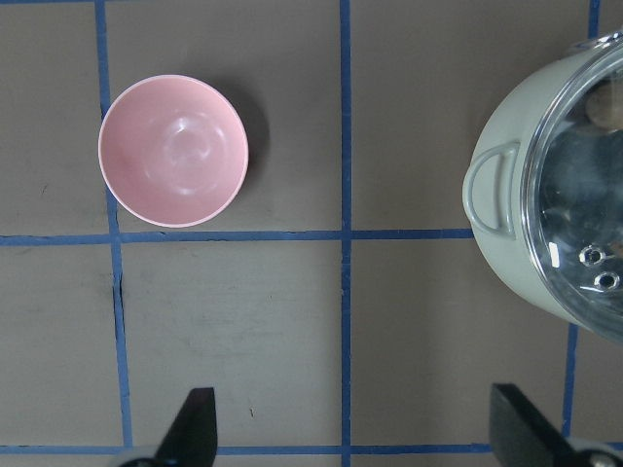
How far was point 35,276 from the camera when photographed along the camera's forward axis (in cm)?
47.4

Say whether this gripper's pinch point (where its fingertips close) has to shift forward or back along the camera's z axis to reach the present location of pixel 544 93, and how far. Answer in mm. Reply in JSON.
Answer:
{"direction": "forward", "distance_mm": 176}

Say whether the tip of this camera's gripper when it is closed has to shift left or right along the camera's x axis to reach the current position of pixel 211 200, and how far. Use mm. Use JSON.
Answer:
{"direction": "left", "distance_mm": 111}

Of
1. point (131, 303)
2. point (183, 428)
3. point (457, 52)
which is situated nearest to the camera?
point (183, 428)

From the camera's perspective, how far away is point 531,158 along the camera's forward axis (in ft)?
1.064

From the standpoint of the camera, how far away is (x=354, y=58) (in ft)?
1.455

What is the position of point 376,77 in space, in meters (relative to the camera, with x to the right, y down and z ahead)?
(0.060, -0.154, 0.445)

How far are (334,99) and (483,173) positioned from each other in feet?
0.543

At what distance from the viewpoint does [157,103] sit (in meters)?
0.421

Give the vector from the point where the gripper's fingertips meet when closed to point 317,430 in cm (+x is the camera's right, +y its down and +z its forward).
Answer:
(-1.0, 15.7, 33.0)

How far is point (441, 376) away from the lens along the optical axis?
481 millimetres

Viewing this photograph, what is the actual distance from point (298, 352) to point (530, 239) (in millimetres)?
261

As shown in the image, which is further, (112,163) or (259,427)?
(259,427)

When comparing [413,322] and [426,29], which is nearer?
[426,29]

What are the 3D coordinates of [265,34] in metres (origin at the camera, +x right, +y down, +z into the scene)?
(-0.050, -0.195, 0.441)

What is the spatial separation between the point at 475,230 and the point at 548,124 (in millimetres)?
125

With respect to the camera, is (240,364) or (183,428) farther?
(240,364)

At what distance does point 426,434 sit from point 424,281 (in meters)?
0.170

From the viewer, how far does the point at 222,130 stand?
1.423ft

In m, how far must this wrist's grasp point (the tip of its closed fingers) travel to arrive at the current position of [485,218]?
0.260

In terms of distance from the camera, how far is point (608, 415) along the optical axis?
0.485 metres

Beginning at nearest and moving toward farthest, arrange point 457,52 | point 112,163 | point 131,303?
point 112,163
point 457,52
point 131,303

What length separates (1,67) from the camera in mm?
448

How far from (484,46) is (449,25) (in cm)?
4.0

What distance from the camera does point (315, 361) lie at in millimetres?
481

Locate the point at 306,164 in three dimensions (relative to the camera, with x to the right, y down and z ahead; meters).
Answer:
(-0.010, -0.069, 0.456)

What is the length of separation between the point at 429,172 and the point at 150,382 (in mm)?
371
